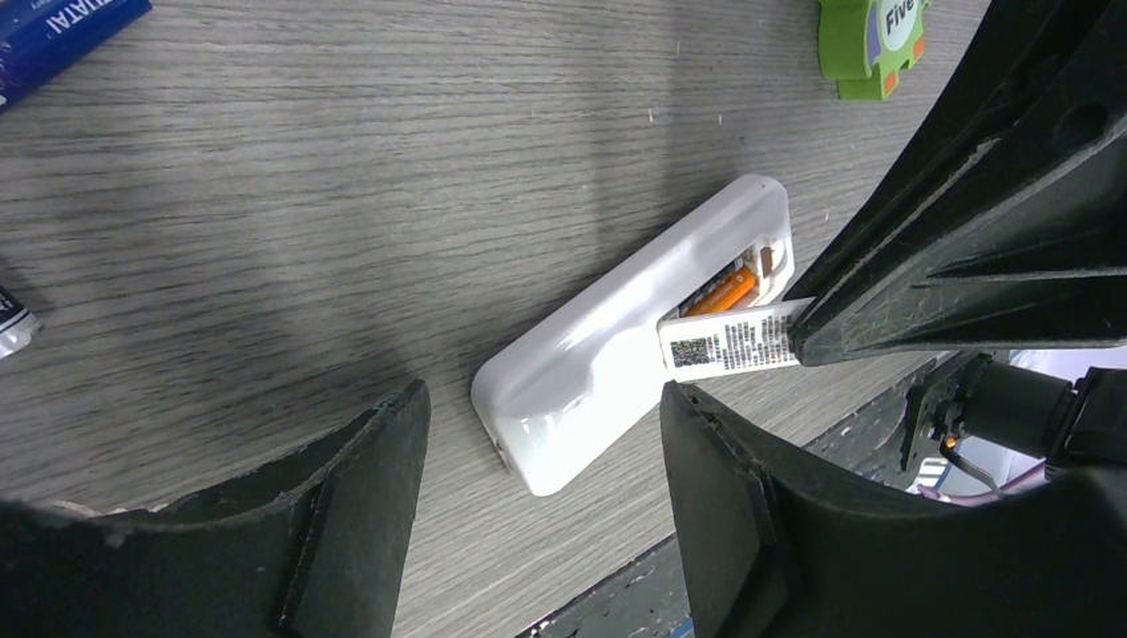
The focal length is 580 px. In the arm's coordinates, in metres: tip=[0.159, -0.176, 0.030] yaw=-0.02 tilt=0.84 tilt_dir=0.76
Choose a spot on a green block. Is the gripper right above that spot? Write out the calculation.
Green block: pixel (872, 47)
Spot straight below the gripper: (536, 383)
Error right in the image ≈ 0.154 m
Error up in the image ≈ 0.094 m
Image right, in the arm's axes = (cos(yaw), sin(yaw)) = (cos(-0.02), sin(-0.02)) = (1.000, -0.020)
Image up, in the arm's axes = (-sin(yaw), cos(yaw)) = (0.020, 1.000)
Move = error right × image right + error up × image up = 0.154 × (1.000, -0.020) + 0.094 × (0.020, 1.000) = (0.156, 0.091) m
Goal = tip + move = (0.159, -0.176) + (0.156, 0.091) = (0.315, -0.085) m
Distance to move = √(0.156² + 0.091²) = 0.181 m
Lined up (within 0.02 m)? 0.181 ≥ 0.02, so no
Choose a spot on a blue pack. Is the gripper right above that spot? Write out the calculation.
Blue pack: pixel (53, 40)
Spot straight below the gripper: (536, 383)
Error right in the image ≈ -0.084 m
Error up in the image ≈ 0.077 m
Image right, in the arm's axes = (cos(yaw), sin(yaw)) = (cos(-0.02), sin(-0.02)) = (1.000, -0.020)
Image up, in the arm's axes = (-sin(yaw), cos(yaw)) = (0.020, 1.000)
Move = error right × image right + error up × image up = -0.084 × (1.000, -0.020) + 0.077 × (0.020, 1.000) = (-0.082, 0.079) m
Goal = tip + move = (0.159, -0.176) + (-0.082, 0.079) = (0.077, -0.097) m
Distance to move = √((-0.082)² + 0.079²) = 0.114 m
Lined up (within 0.02 m)? 0.114 ≥ 0.02, so no
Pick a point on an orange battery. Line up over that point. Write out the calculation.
Orange battery: pixel (726, 293)
Spot straight below the gripper: (536, 383)
Error right in the image ≈ 0.077 m
Error up in the image ≈ 0.013 m
Image right, in the arm's axes = (cos(yaw), sin(yaw)) = (cos(-0.02), sin(-0.02)) = (1.000, -0.020)
Image up, in the arm's axes = (-sin(yaw), cos(yaw)) = (0.020, 1.000)
Move = error right × image right + error up × image up = 0.077 × (1.000, -0.020) + 0.013 × (0.020, 1.000) = (0.077, 0.011) m
Goal = tip + move = (0.159, -0.176) + (0.077, 0.011) = (0.236, -0.165) m
Distance to move = √(0.077² + 0.011²) = 0.078 m
Lined up already (within 0.02 m)? 0.078 ≥ 0.02, so no
